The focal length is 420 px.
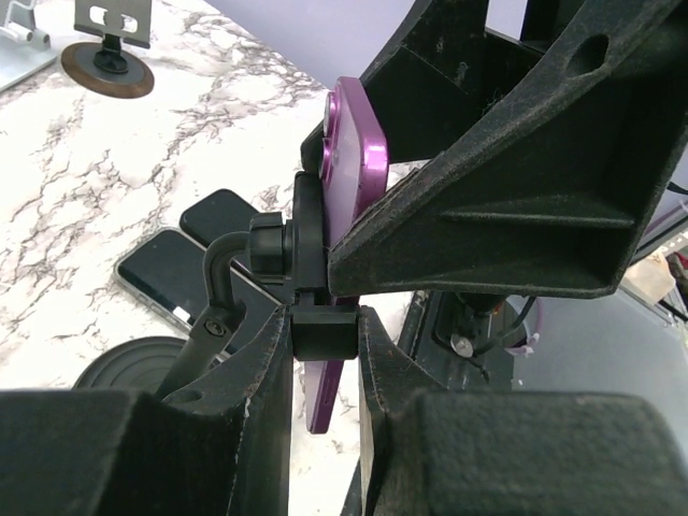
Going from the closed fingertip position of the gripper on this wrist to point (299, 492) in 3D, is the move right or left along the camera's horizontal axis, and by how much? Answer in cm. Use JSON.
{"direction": "left", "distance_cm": 2.9}

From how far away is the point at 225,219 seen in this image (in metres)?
0.421

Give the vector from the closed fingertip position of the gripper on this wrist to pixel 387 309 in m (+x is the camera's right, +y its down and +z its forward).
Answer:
(0.051, 0.032, 0.324)

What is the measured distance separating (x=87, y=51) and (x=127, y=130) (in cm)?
12.4

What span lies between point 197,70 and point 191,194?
23.9cm

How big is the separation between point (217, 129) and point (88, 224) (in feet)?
0.703

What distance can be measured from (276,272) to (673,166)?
0.403 feet

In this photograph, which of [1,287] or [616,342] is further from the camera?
[616,342]

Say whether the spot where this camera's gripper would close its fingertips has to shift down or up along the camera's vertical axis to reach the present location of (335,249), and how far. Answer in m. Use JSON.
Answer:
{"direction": "up", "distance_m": 0.023}

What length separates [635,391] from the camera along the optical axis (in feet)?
1.993

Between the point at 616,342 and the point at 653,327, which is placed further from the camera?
the point at 653,327

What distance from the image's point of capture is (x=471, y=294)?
50.8 cm

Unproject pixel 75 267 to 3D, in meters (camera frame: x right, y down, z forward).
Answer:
(-0.216, 0.003, 0.332)

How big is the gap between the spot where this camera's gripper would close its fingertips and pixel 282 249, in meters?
0.030

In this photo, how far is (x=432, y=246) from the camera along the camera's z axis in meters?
0.115

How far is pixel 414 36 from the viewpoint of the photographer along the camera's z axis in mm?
160

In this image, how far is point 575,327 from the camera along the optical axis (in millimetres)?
635

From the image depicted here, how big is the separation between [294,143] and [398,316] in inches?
10.98

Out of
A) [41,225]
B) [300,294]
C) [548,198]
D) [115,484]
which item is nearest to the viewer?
[115,484]

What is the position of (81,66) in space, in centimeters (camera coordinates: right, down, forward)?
(-29.3, -21.6, 45.7)

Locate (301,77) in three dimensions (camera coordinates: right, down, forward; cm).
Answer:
(-7.7, -31.0, 70.3)

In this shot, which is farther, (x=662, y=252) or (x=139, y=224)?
(x=662, y=252)

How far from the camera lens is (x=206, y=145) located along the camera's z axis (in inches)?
19.32

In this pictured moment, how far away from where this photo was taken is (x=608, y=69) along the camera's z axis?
0.274 feet

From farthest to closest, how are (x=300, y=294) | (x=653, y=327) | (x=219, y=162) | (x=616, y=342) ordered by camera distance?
1. (x=653, y=327)
2. (x=616, y=342)
3. (x=219, y=162)
4. (x=300, y=294)

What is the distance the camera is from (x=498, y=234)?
11.7 centimetres

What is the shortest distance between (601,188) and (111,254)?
0.360 metres
